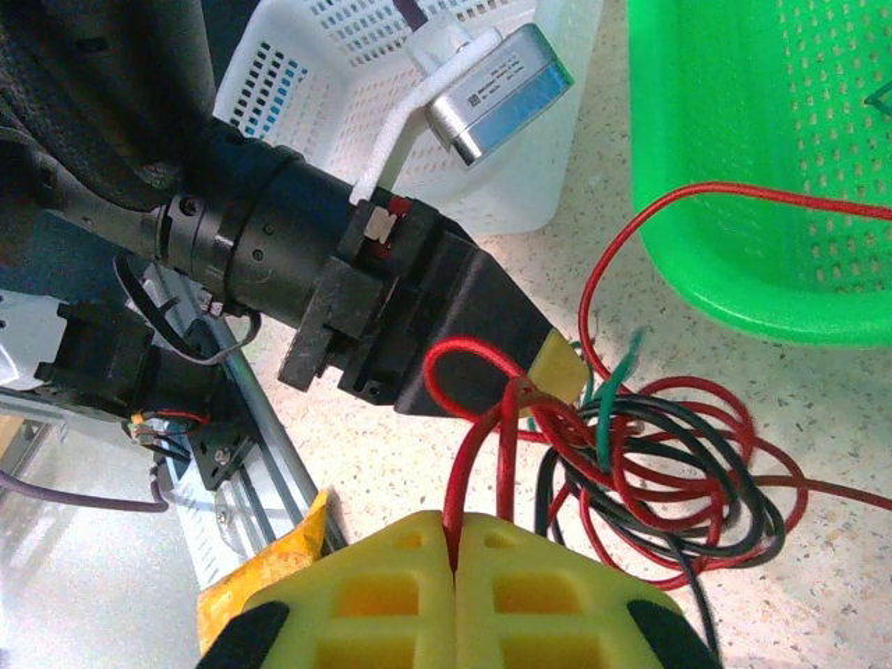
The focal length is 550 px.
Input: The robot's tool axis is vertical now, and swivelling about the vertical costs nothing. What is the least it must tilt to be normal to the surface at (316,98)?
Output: 74 degrees.
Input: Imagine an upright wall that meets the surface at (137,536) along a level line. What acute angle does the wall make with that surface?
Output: 90 degrees.
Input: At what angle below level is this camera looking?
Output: 47 degrees.
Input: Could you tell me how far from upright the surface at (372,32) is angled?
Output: 13 degrees.
